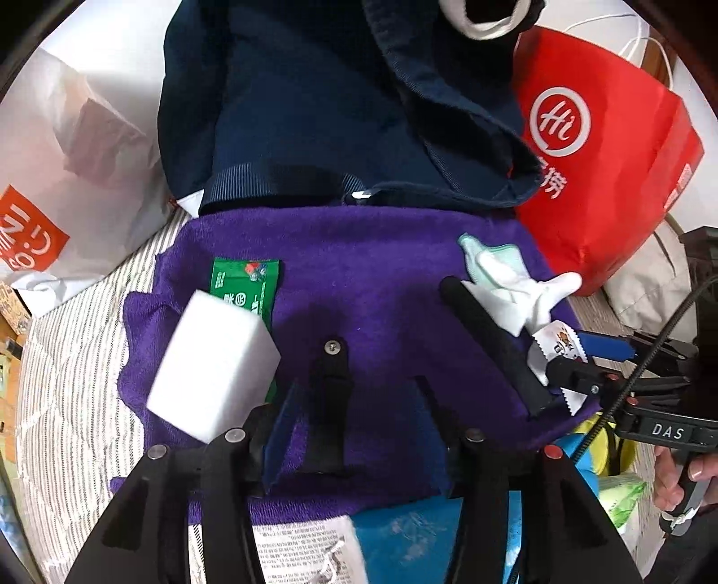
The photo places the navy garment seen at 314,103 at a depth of 204 millimeters.
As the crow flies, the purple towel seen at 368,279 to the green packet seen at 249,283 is 94 millimeters.
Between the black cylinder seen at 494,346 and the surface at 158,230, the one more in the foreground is the black cylinder seen at 494,346.
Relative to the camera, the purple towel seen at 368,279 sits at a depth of 220 millimeters.
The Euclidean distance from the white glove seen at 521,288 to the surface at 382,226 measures 128 millimeters.
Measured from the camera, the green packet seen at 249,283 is 199 millimeters away.
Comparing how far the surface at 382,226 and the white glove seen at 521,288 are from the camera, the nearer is the white glove seen at 521,288.
